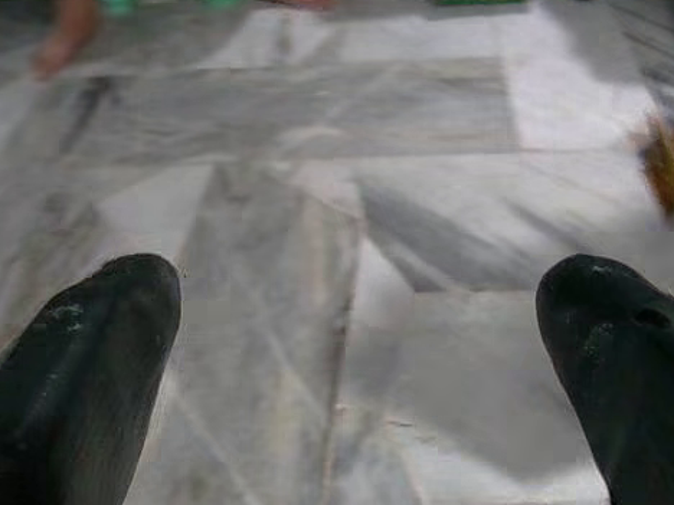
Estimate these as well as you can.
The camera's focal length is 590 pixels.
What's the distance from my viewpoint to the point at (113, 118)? 1176 mm.
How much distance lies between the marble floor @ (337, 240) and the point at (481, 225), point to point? 236 mm.
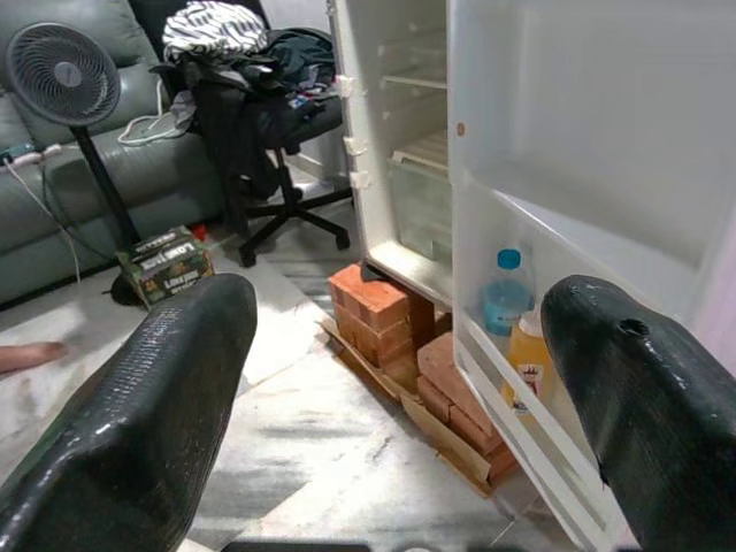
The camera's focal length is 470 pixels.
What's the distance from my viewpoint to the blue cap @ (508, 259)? 578 mm.
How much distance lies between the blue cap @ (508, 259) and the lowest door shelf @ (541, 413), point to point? 184 mm.
